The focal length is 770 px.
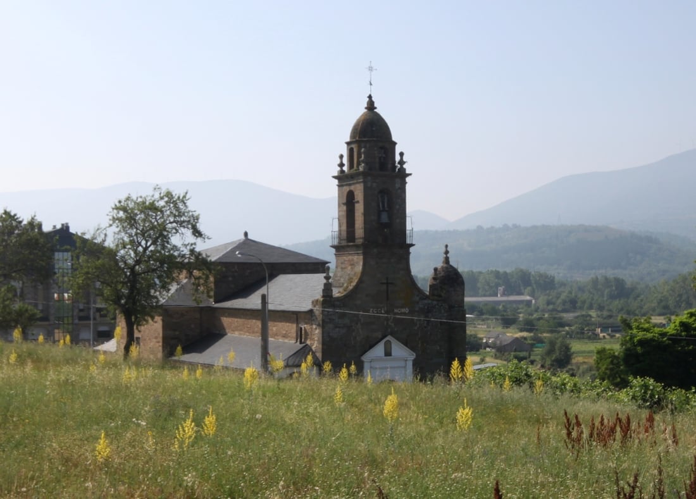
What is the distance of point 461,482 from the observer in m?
9.24

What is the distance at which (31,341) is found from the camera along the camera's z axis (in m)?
37.2

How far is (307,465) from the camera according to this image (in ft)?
32.6

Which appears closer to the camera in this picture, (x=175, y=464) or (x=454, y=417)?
(x=175, y=464)

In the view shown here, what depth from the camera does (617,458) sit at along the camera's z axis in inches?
396

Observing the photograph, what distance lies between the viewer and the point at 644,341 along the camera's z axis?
38750 millimetres

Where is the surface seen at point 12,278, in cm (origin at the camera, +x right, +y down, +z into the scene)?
(-1723, 150, 3969)

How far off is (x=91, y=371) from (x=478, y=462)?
10.6 metres

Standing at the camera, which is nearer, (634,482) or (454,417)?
(634,482)

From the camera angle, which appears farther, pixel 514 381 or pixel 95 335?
pixel 95 335

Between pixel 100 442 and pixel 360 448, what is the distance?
11.4ft

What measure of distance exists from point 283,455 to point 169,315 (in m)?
34.4

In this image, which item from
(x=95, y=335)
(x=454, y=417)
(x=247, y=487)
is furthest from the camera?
(x=95, y=335)

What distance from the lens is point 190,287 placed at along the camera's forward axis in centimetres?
4631

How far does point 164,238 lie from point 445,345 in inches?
581

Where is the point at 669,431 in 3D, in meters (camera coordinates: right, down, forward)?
(4.71, 2.67, 11.30)

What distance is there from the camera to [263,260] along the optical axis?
44.9 m

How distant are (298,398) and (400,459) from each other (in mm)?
5465

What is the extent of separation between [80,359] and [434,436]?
49.1ft

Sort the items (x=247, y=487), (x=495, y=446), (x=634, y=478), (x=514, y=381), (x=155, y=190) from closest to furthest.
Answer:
(x=634, y=478) → (x=247, y=487) → (x=495, y=446) → (x=514, y=381) → (x=155, y=190)

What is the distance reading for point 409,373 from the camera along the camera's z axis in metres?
36.8

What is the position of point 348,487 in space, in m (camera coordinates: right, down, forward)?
(0.00, 2.85, 9.24)

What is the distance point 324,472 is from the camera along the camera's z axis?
9.69 meters
